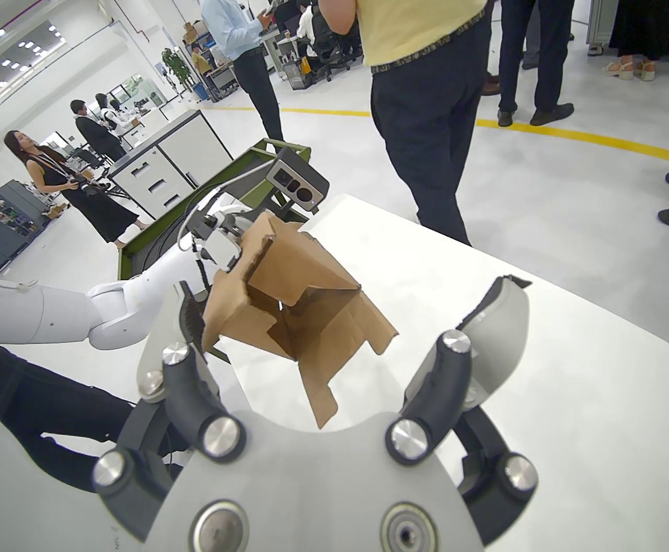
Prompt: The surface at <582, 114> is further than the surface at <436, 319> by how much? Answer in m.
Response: Around 0.92 m deeper.

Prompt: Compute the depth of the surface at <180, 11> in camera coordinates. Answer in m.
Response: 4.22 m or so.

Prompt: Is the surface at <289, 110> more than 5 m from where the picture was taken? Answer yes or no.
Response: No.

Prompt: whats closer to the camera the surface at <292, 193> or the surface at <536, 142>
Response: That would be the surface at <292, 193>.

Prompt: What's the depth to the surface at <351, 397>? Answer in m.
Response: It's roughly 0.48 m from the lens.

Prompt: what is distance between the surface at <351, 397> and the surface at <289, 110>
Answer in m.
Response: I'd say 4.05 m.

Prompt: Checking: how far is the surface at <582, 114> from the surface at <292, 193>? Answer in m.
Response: It's about 2.20 m.

